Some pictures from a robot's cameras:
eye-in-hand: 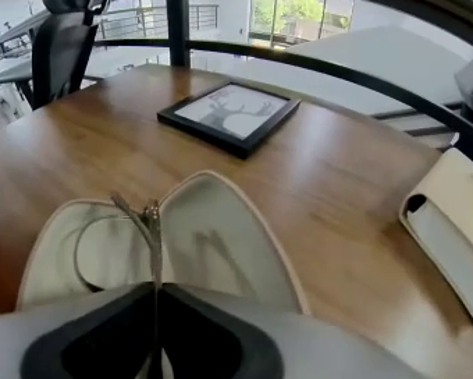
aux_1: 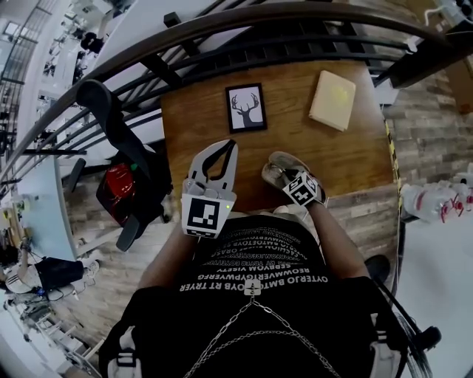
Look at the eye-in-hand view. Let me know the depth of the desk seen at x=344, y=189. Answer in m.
0.243 metres.
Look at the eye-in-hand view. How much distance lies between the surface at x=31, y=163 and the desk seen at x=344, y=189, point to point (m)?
0.398 metres.
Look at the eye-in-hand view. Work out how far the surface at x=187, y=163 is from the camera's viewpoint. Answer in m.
0.235 metres.
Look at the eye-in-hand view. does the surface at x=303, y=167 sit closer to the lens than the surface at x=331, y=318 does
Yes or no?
No.
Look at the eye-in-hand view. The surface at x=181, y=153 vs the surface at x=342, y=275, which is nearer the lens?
The surface at x=342, y=275.
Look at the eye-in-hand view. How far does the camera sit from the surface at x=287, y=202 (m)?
0.216 metres.
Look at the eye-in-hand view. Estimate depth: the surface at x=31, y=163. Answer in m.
0.193 metres.
